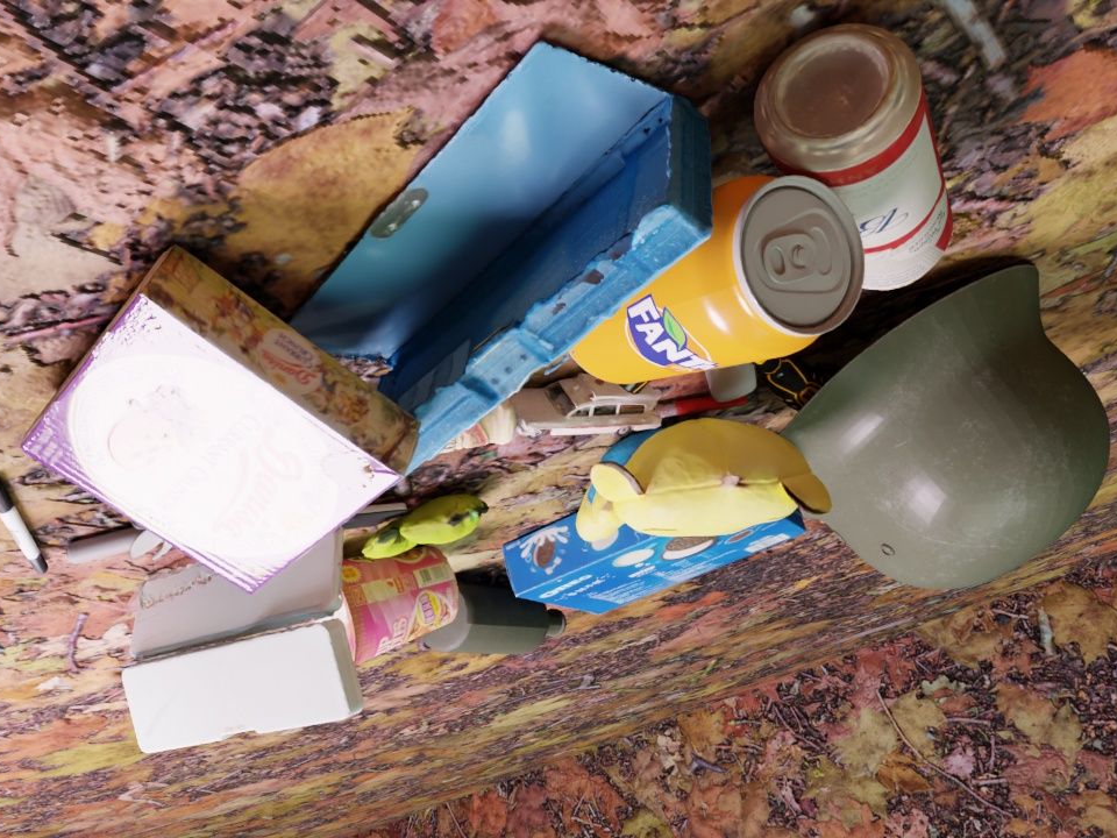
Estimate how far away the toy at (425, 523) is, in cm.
83.7
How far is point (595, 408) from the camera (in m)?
0.685
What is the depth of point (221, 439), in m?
0.505
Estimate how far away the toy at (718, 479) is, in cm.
75.6
